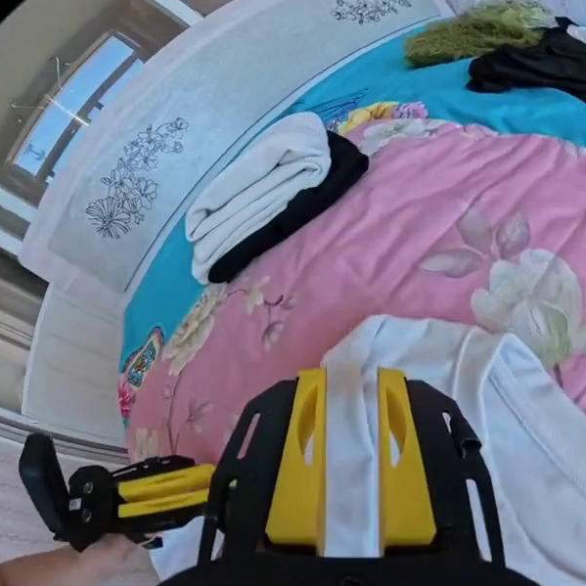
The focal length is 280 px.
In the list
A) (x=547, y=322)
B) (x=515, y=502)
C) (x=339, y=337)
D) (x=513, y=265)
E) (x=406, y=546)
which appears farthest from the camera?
(x=339, y=337)

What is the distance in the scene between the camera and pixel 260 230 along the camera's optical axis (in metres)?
0.367

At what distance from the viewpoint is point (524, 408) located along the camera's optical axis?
10.4cm

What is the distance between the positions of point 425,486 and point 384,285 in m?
0.176

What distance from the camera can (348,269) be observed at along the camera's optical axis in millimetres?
252

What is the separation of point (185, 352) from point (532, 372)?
0.418m

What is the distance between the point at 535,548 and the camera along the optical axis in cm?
5.8

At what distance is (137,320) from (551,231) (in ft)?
2.726

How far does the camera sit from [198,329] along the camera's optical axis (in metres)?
0.416

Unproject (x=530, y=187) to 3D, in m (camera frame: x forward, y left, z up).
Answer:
(0.172, -0.185, 0.105)

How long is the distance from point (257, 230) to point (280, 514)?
0.346 metres

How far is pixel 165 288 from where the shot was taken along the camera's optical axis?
25.21 inches

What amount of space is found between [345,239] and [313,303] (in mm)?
74

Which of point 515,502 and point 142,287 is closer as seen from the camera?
point 515,502

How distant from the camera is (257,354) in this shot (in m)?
0.280

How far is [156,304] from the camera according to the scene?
0.645 metres

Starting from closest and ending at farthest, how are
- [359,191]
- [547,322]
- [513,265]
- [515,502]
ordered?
[515,502]
[547,322]
[513,265]
[359,191]

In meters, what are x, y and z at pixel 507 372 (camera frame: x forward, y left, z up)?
(0.118, -0.118, -0.038)

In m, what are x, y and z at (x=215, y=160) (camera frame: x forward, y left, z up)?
(0.792, 0.235, 0.392)

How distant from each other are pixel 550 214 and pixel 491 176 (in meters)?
0.072

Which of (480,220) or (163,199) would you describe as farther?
(163,199)

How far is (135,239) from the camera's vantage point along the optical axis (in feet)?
2.582

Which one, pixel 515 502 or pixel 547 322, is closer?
pixel 515 502
